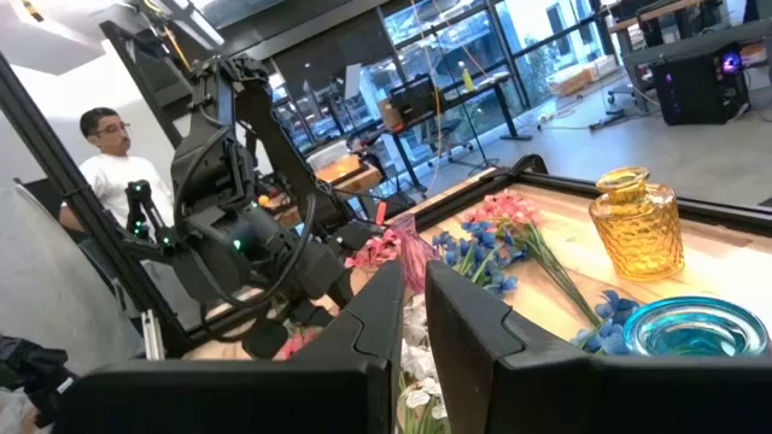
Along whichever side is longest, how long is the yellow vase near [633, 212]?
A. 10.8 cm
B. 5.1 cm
A
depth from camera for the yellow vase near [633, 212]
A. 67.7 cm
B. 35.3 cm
B
